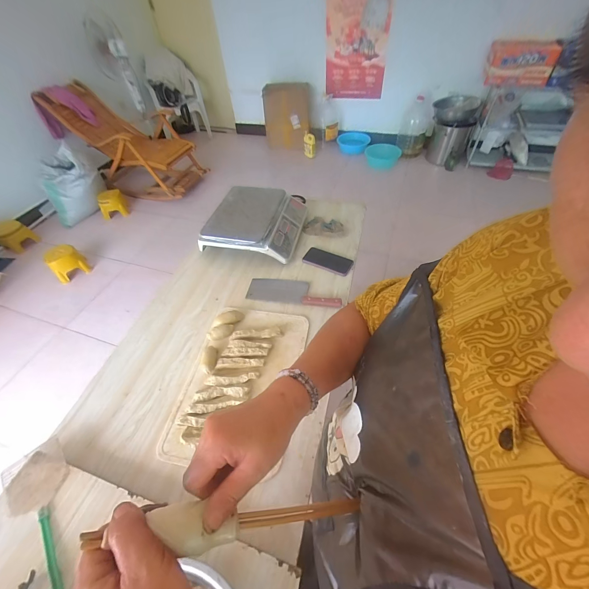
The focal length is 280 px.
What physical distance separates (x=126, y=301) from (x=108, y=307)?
0.103 meters

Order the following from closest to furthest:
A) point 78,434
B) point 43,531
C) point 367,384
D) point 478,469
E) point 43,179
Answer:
point 478,469
point 367,384
point 43,531
point 78,434
point 43,179

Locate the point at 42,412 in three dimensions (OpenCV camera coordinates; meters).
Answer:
(-1.238, 0.582, 1.393)

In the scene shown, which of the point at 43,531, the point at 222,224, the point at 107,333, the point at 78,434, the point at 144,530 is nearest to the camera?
the point at 144,530

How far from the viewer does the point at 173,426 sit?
638 millimetres

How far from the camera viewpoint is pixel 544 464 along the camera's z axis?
148 mm

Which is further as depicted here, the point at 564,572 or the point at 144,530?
the point at 144,530

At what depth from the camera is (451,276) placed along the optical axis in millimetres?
277

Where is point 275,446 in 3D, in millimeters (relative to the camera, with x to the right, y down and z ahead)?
(-18, 144, 268)

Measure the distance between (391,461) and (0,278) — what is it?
2604mm

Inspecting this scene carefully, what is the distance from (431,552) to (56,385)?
1.885 meters

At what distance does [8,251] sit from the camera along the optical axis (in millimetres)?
2040

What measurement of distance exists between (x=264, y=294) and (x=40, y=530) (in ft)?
2.212

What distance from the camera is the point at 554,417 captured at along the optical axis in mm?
153

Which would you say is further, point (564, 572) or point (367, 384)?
point (367, 384)

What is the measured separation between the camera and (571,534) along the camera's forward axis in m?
0.134

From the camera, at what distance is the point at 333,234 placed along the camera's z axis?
3.449 ft

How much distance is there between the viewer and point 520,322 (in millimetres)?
193

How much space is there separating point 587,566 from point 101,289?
219.0 centimetres

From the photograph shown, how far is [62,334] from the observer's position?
65.51 inches

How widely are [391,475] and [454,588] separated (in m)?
0.074

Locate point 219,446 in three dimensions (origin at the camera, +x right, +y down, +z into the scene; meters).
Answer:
(-0.065, 0.132, 0.245)
